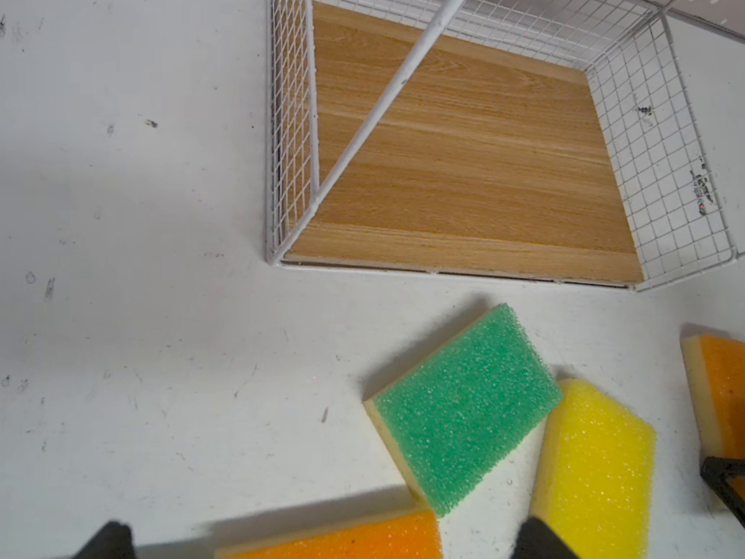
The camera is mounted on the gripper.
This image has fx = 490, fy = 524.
- A person stands opposite the camera, facing it. Is 'reach right from the light green foam sponge at pixel (455, 416)' the right advice for getting the yellow foam sponge at pixel (594, 476)?
= no
- Using pixel coordinates with the origin at the top-left corner, does the light green foam sponge at pixel (455, 416) have a smaller x value than the yellow foam sponge at pixel (594, 476)?
= yes
